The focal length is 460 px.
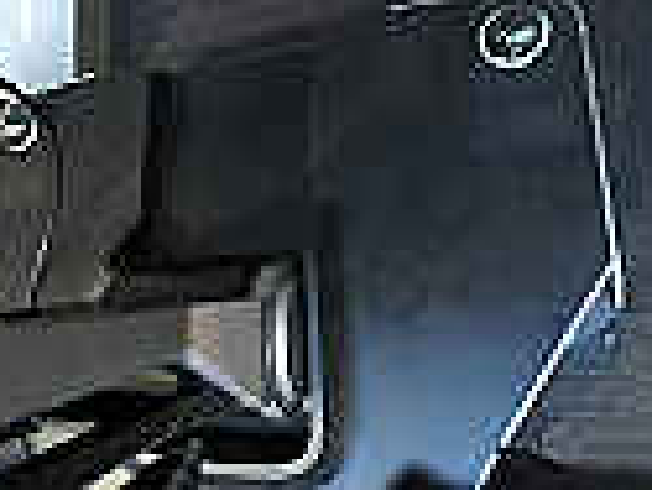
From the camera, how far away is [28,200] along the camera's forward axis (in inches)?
19.96

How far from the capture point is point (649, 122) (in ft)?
2.082

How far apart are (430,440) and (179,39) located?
0.739m

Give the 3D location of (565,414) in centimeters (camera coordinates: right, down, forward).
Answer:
(30.7, 22.0, 62.7)

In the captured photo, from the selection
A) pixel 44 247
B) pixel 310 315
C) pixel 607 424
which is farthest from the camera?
pixel 607 424

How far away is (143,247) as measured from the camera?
46.7cm

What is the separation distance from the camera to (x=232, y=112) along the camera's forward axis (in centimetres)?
51.1

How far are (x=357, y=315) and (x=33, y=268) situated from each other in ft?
1.226

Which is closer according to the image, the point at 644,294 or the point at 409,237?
the point at 409,237

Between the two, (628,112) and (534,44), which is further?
(628,112)

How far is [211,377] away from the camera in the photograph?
269mm

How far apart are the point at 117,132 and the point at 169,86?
0.087 m

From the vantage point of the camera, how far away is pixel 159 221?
0.485m

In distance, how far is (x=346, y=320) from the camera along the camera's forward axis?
0.401 meters

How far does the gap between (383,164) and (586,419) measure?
17.85 inches

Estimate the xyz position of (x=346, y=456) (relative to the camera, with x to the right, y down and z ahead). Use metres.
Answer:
(0.017, 0.175, 0.379)

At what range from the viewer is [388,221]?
0.411 metres

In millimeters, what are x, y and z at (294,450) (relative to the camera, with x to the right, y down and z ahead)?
(-27, 178, 392)

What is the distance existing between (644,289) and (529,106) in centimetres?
36.1

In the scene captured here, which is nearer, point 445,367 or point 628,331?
point 445,367

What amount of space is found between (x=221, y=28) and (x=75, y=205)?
0.434 metres

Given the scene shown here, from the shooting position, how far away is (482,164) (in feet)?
1.319

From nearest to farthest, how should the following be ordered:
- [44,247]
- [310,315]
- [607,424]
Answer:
[310,315]
[44,247]
[607,424]
